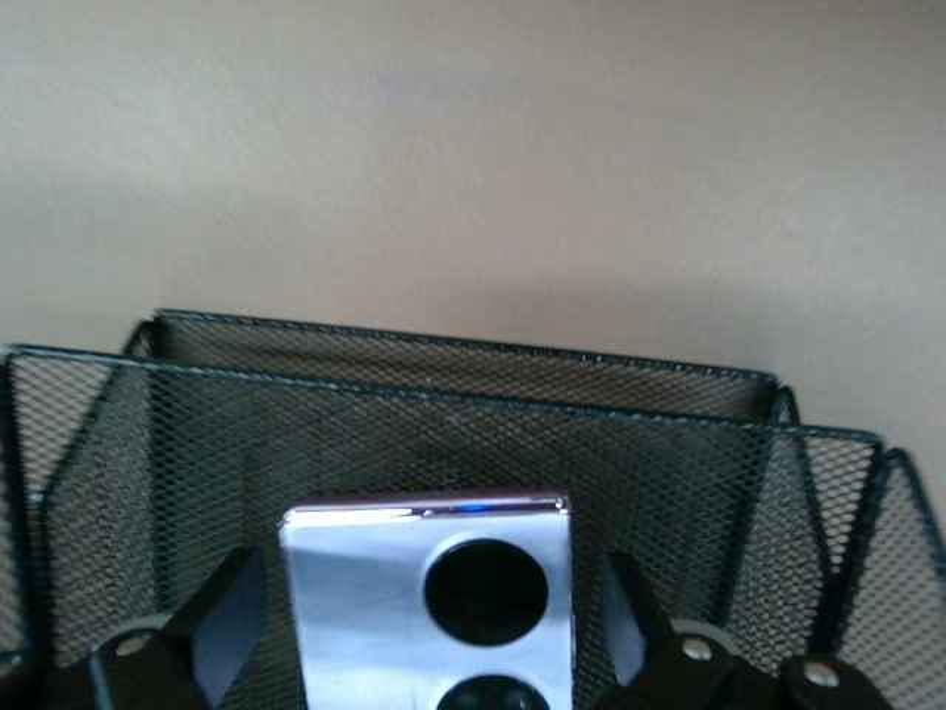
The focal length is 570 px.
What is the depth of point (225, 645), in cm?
12.5
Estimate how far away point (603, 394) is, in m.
0.221
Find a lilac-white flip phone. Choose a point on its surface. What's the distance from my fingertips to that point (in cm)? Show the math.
Where the fingertips would meet: at (439, 565), depth: about 16.4 cm
Lilac-white flip phone: at (436, 599), depth: about 14.6 cm
Ahead = object depth - fingertip depth = 14.6 - 16.4 = -1.8 cm
Right of the fingertips: about 0.1 cm
Down from the fingertips: about 0.2 cm
Total distance = sqrt(ahead^2 + right^2 + down^2) = sqrt((-1.8)^2 + 0.1^2 + 0.2^2) = 1.8 cm
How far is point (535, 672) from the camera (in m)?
0.151
